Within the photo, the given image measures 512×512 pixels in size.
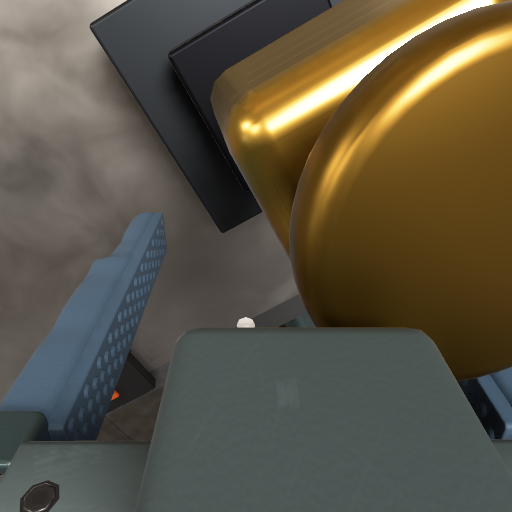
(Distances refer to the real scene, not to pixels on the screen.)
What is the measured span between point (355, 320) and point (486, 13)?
1.53 inches

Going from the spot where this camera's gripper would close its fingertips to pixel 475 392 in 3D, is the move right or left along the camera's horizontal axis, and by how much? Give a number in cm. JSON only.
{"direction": "right", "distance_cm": 4.2}

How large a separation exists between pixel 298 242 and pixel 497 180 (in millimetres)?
25

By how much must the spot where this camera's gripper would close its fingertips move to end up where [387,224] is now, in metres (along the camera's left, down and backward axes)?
(-0.012, 0.006, 0.116)

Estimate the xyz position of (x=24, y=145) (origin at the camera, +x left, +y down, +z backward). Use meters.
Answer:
(0.137, -0.066, -0.249)

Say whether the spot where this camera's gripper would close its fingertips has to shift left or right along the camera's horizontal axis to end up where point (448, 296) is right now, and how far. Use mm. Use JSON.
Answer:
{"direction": "right", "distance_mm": 23}

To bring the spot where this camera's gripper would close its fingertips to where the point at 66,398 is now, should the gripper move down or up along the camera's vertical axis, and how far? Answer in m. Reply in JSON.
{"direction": "down", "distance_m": 0.038}

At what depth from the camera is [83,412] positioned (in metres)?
0.084

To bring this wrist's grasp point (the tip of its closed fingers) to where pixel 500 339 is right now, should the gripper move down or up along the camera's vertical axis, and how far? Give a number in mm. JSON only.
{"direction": "down", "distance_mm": 23}

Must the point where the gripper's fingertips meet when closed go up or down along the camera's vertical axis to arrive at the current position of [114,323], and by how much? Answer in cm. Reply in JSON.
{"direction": "down", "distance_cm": 2.7}

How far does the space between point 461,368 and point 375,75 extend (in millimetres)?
47

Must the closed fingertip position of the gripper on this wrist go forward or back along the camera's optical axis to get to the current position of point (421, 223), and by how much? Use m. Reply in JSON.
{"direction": "back", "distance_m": 0.116}

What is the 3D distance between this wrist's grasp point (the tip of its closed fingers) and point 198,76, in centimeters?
7.3

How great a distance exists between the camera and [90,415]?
0.090 meters

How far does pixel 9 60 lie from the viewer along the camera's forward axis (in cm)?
22.8

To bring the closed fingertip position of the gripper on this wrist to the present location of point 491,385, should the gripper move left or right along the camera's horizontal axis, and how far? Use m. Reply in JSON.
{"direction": "right", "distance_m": 0.044}

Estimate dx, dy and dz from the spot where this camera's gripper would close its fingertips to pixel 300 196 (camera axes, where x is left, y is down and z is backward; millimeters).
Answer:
(-1, 2, 115)

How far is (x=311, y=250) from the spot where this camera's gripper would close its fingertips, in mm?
116

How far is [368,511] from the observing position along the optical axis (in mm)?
31

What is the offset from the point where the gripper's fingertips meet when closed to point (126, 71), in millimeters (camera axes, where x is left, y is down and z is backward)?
(64, -76, -26)
